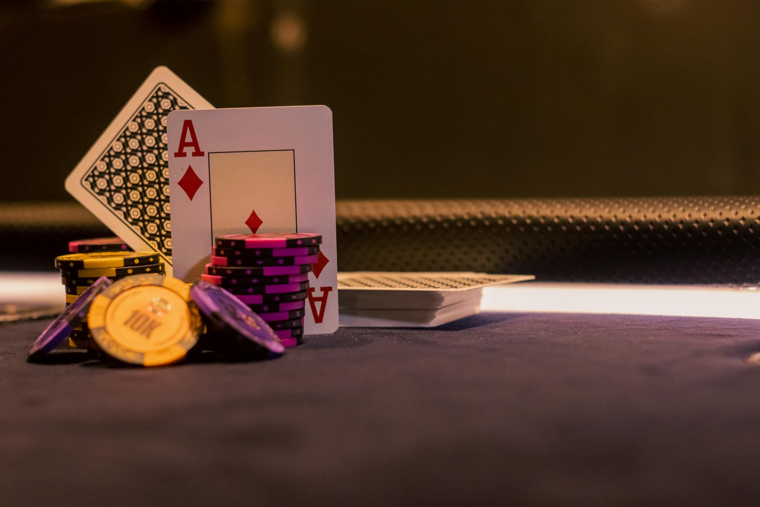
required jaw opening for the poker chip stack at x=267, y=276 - 4.2 cm
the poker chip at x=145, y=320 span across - 3.9 cm
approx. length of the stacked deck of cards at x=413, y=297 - 8.1 cm
